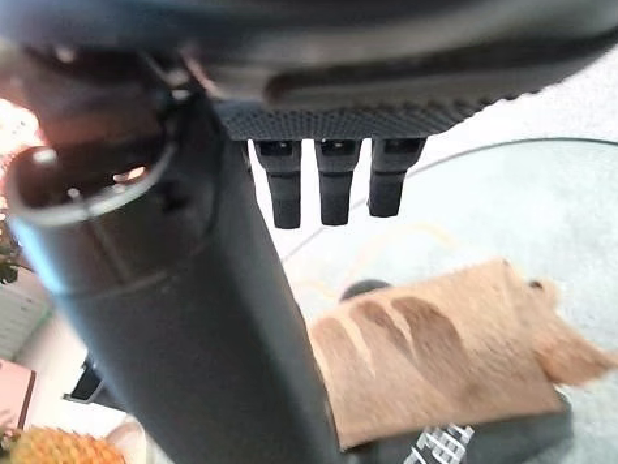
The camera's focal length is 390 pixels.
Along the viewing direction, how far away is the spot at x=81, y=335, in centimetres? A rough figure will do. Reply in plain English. The camera sees the spot at x=81, y=335 at a depth of 6 cm.
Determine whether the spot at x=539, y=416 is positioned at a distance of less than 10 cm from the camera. No.
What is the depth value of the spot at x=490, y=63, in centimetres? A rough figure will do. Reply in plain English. From where the picture was taken, the spot at x=490, y=63 is about 5 cm away.
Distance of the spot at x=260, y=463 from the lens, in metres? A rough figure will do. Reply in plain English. The camera sees the spot at x=260, y=463 at a depth of 0.08 m.
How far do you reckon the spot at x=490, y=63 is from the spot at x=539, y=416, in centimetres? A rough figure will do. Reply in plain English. The direct distance between the spot at x=490, y=63 and the spot at x=539, y=416 works out to 22 cm.
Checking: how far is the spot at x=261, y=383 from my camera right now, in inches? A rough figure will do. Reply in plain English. The camera sees the spot at x=261, y=383 at a depth of 3 in.
